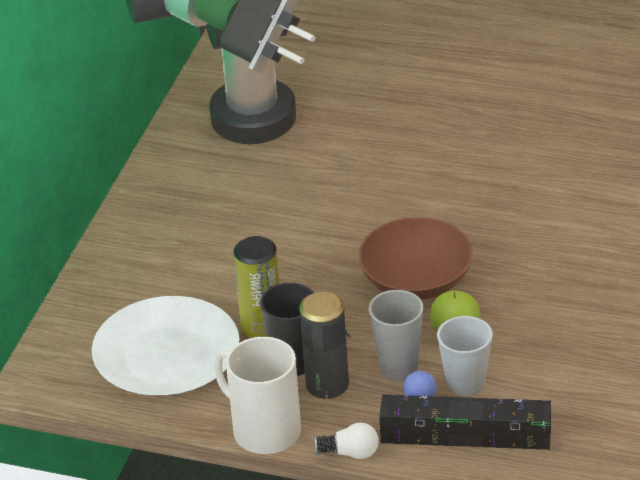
distance pixel (285,106) to the cup located at (465,353)	2 feet
distance the can located at (254,280) to the bowl located at (416,256)	1 foot
distance pixel (544,347) to pixel (353,445)	1 foot
distance pixel (452,345) to pixel (331,59)	2 feet
distance from camera to the ball located at (420,384)	10 feet
